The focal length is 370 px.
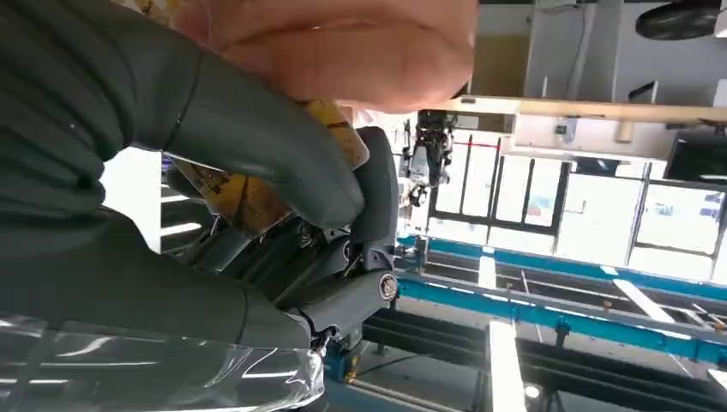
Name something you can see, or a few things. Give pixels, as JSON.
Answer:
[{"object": "yellow card", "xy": [244, 197]}]

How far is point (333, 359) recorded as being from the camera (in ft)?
7.200

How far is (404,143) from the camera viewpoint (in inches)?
173.04
